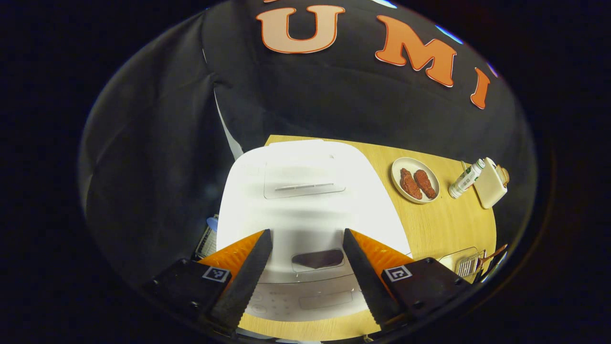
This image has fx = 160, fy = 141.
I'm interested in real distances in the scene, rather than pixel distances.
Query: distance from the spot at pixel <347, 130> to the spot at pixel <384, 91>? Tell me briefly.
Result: 0.246 metres or so.
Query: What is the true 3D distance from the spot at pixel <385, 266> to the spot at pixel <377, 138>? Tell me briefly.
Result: Close to 0.623 metres.
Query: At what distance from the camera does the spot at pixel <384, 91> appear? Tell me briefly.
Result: Approximately 0.417 metres.
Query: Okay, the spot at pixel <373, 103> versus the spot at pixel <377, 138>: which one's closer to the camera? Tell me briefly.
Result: The spot at pixel <373, 103> is the nearer one.
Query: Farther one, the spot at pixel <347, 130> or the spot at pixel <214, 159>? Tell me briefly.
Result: That would be the spot at pixel <214, 159>.
